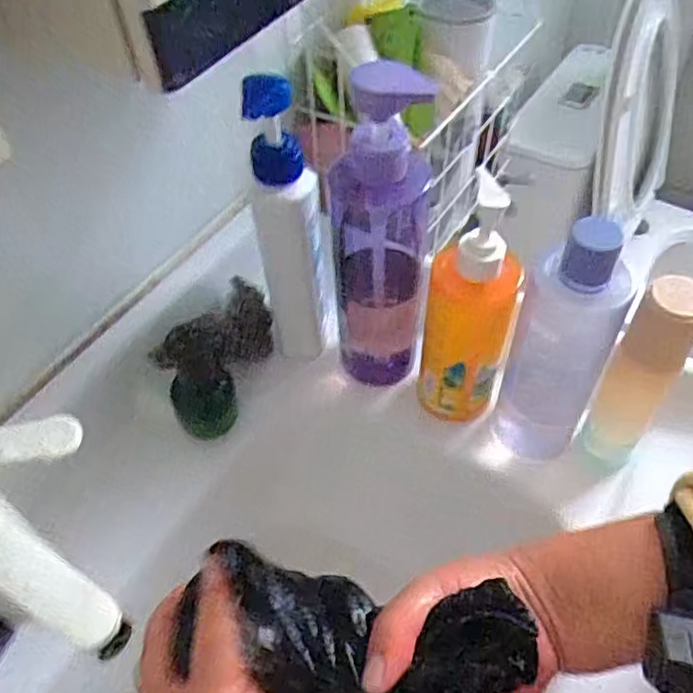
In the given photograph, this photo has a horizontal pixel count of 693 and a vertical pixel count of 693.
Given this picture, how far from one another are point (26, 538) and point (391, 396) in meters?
0.302

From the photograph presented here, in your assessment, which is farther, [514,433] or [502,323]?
[514,433]

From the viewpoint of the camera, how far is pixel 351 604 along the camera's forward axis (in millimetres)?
315

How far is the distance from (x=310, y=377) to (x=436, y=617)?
11.35 inches

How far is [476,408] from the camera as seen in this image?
516 mm

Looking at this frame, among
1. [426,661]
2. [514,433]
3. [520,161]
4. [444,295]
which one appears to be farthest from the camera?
[520,161]

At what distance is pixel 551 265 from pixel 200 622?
28.6 centimetres

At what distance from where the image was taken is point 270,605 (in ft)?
1.003

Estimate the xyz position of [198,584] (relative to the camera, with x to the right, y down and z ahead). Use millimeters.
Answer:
(-75, 121, 325)

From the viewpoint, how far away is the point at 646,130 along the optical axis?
1265 millimetres

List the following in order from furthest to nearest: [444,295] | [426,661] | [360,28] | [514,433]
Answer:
[360,28] → [514,433] → [444,295] → [426,661]

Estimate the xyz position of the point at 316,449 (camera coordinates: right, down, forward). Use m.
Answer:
(-0.026, 0.090, 0.553)

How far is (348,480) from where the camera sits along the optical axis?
549 mm

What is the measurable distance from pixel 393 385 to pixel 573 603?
0.268 m

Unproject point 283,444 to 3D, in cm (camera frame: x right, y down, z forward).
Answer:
(-5.4, 8.5, 55.2)

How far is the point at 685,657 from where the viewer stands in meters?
0.262

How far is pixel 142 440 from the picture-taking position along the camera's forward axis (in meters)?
0.540

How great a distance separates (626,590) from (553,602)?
3.5cm

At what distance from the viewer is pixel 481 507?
1.700ft

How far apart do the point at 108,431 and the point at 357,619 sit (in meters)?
0.311

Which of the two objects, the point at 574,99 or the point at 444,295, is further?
the point at 574,99

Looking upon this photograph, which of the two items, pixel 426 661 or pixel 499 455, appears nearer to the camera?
pixel 426 661

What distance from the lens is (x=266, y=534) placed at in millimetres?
541
